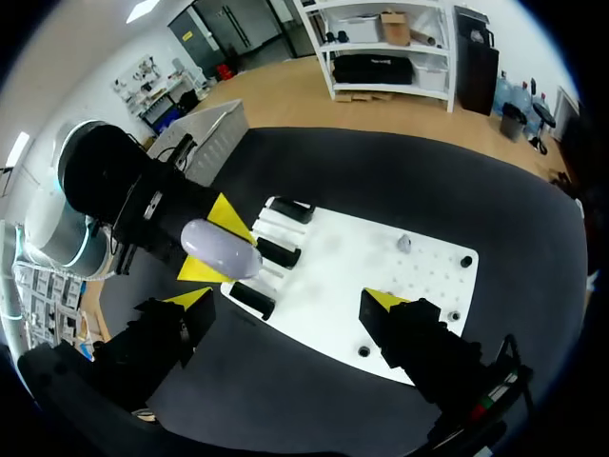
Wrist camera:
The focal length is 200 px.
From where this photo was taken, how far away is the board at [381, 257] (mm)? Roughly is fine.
around 204 mm
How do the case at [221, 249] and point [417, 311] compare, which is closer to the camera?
point [417, 311]
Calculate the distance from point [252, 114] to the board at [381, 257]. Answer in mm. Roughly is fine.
around 2341 mm
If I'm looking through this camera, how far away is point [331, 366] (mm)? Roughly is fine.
around 172 mm
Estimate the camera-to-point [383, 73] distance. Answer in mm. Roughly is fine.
around 1304 mm
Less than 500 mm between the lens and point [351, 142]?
yes
